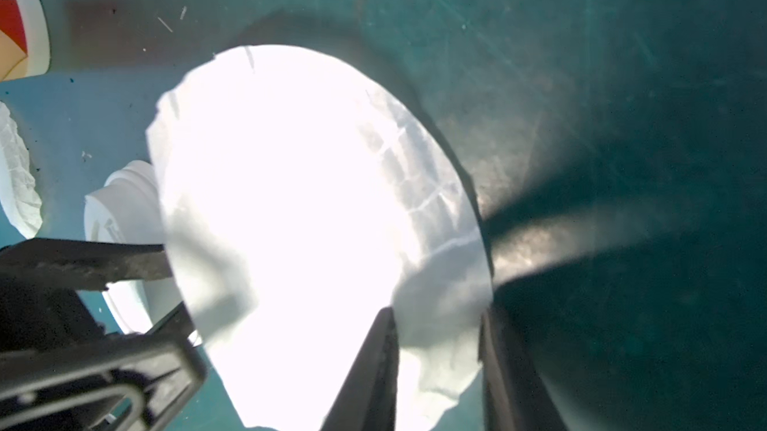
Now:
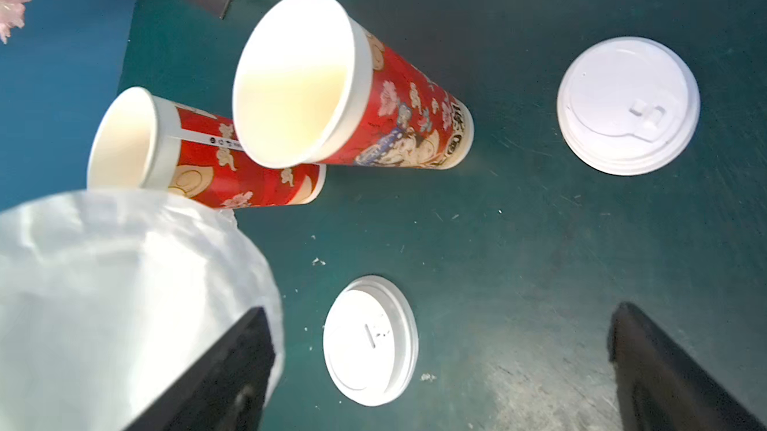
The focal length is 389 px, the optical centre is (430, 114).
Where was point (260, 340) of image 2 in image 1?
on the gripper
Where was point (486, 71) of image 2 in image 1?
out of view
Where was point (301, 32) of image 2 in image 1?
out of view
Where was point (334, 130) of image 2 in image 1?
out of view
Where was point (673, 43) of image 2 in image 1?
out of view
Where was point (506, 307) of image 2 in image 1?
hidden
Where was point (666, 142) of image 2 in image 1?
out of view
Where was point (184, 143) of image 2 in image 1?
out of view
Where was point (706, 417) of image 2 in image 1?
on the gripper
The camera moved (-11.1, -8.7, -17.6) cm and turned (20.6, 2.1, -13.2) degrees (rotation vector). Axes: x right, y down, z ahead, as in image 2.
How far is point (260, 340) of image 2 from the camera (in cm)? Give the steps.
Match in image 1: it moves with the camera, so can't triangulate
Estimated depth: about 9.2 cm
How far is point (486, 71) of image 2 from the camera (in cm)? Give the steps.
Match in image 1: out of view, so can't triangulate
Estimated depth: about 33.8 cm
